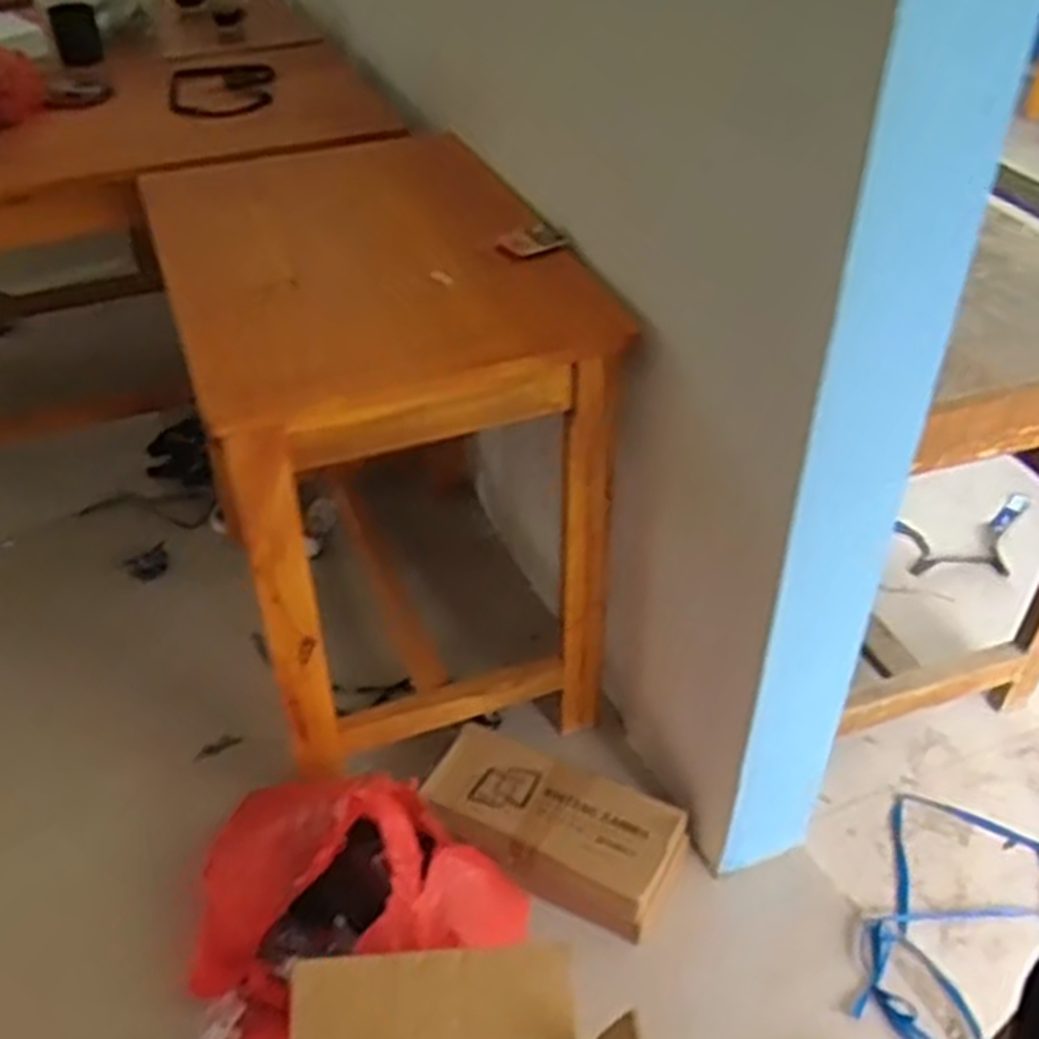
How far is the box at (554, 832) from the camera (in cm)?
149.4
